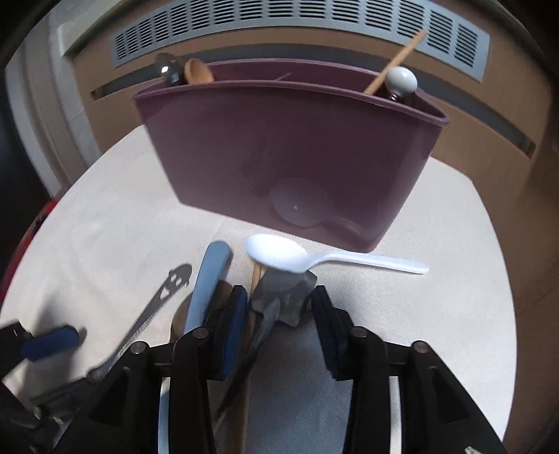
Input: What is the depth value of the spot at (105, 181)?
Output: 8.4 inches
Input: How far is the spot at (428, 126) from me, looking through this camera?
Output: 2.5 inches
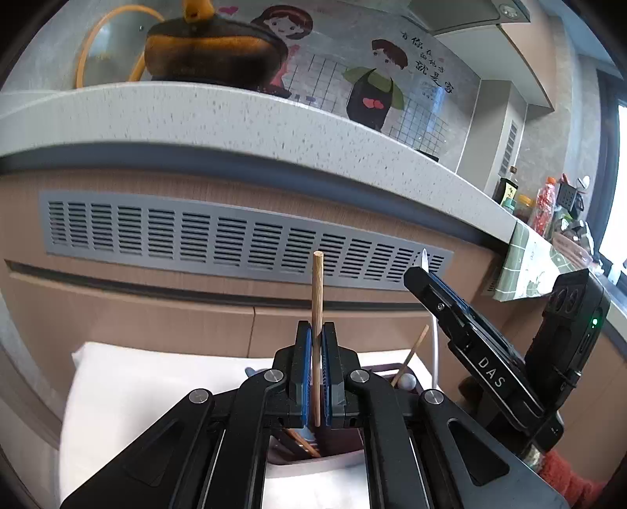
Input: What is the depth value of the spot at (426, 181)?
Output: 9.4 inches
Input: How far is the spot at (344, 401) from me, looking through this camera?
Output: 2.7 inches
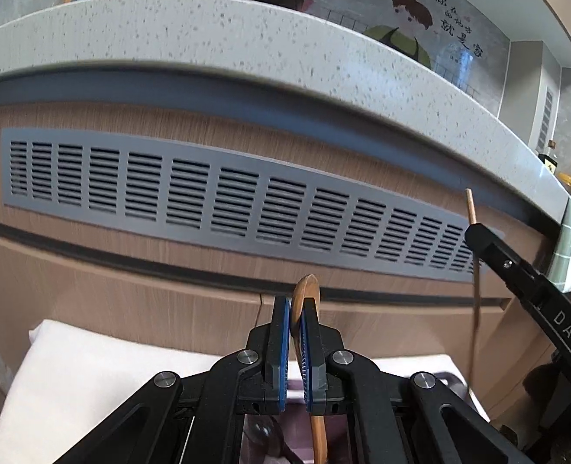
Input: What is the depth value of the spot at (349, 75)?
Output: 5.9 inches
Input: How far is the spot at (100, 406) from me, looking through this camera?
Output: 6.5 inches
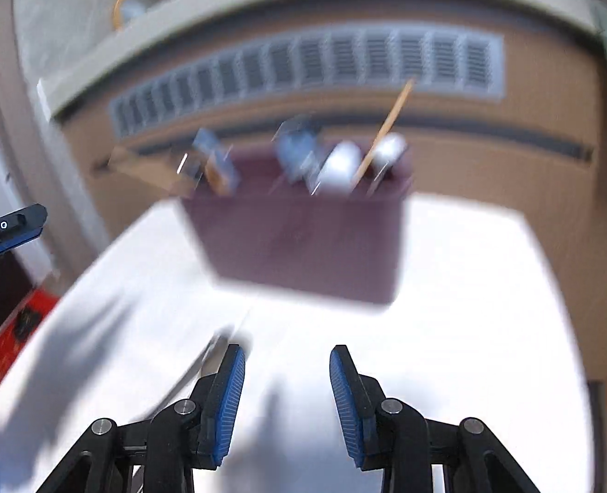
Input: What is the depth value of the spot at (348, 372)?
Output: 3.5 inches
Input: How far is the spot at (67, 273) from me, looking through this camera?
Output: 21.4 inches
